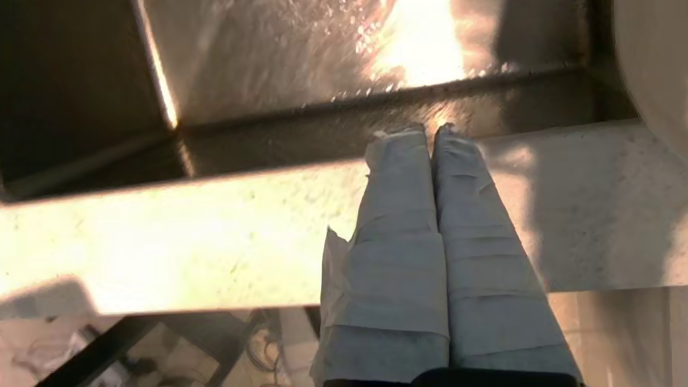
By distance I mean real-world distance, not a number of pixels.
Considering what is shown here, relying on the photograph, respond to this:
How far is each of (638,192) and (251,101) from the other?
0.409 meters

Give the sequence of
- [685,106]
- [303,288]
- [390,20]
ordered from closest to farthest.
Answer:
[685,106] → [303,288] → [390,20]

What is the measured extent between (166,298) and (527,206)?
273mm

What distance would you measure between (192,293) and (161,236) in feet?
0.160

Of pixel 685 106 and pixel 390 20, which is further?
pixel 390 20

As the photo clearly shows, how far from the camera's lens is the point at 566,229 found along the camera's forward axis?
27.5 centimetres

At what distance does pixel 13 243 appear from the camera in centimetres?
39.5

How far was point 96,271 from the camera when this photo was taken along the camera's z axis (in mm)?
384

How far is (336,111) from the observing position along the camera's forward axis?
512 mm

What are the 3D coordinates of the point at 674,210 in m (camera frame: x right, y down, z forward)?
(0.189, 0.010, 0.255)

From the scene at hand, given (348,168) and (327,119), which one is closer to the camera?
(348,168)

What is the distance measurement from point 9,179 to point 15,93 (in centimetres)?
7.5

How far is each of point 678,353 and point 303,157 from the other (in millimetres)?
267

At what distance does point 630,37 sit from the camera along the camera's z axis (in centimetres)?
22.1

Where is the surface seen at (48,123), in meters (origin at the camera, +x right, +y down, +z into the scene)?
(-0.267, -0.064, 0.445)

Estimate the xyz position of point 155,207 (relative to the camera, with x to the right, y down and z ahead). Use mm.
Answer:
(-135, 10, 353)

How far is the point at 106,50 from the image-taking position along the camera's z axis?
513mm

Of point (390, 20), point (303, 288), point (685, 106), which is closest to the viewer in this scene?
point (685, 106)

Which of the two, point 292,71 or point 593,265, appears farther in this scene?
point 292,71

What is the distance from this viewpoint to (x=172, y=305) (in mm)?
371

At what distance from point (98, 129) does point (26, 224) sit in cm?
13.7

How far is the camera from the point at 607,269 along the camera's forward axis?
0.275 metres

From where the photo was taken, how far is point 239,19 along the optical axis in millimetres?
519
